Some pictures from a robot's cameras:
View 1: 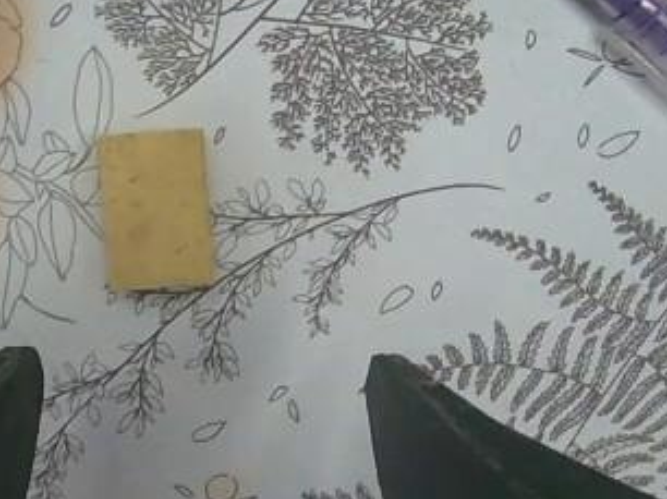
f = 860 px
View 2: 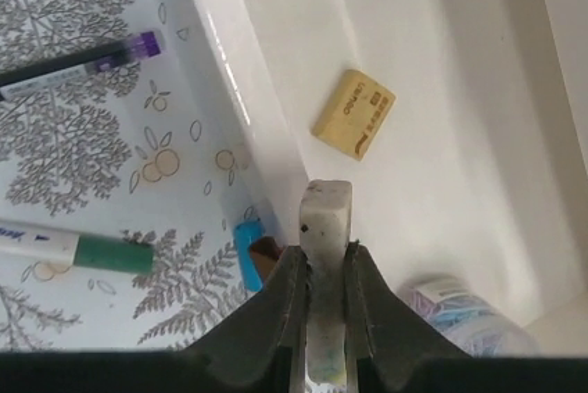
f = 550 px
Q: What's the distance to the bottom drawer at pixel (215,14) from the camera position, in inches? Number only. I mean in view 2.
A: 5.9
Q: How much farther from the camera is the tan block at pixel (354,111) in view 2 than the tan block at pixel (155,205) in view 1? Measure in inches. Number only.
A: 2.0
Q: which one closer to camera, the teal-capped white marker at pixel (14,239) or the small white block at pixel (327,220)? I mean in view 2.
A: small white block
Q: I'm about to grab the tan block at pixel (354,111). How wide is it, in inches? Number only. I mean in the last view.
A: 1.0
